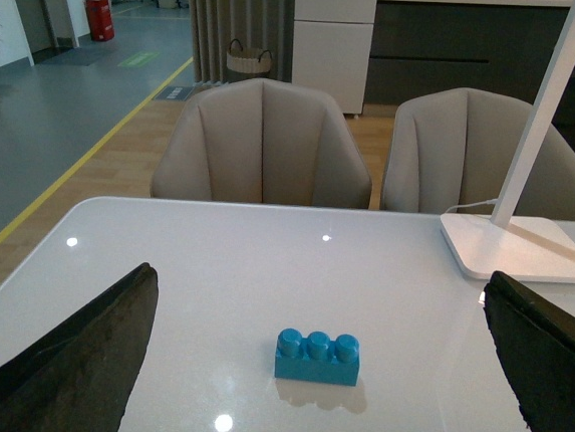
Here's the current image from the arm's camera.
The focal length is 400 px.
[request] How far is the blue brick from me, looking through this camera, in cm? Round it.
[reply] 45
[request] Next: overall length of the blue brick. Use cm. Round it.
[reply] 9
